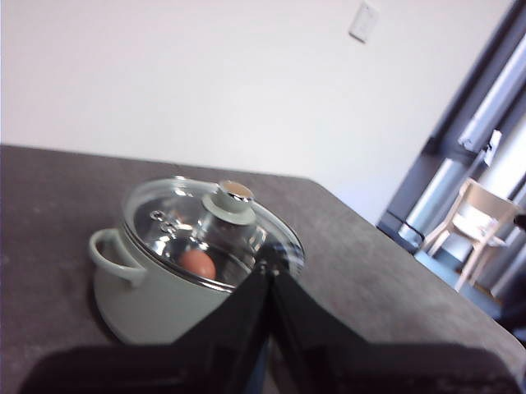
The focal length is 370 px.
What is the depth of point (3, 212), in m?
0.537
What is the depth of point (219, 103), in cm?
92.3
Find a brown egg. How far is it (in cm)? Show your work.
Position in the image: (196, 262)
Edges: (181, 255), (214, 268)
Size in the image = √((214 - 181)² + (268 - 255)²) = 35 px
Real size ≈ 4.7 cm
Depth = focal length × real size / size in the image = 370 × 4.7 / 35 = 49.7 cm
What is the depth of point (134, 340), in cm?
39.6
